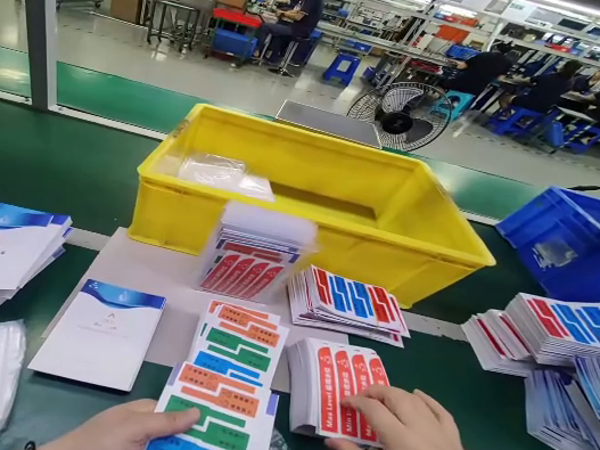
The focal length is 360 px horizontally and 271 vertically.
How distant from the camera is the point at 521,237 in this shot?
0.965 m

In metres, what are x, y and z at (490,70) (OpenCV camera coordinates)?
(2.235, -2.524, 4.966)

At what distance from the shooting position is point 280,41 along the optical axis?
4651 mm

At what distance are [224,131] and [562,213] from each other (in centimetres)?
72.6

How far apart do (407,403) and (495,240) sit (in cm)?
77.7

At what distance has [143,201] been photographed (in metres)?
0.441

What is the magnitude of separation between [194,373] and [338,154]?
1.865ft

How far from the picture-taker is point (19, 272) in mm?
310

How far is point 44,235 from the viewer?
35.2 cm

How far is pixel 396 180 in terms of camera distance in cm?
79.0

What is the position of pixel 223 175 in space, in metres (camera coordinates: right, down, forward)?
(-0.148, -0.127, 0.674)

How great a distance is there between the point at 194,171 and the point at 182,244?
23.4 centimetres

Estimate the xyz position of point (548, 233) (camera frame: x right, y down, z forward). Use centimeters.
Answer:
(50.1, 1.8, 92.0)

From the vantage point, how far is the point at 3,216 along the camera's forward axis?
346 mm

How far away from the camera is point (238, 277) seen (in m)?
0.450

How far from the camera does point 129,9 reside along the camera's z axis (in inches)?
160.03
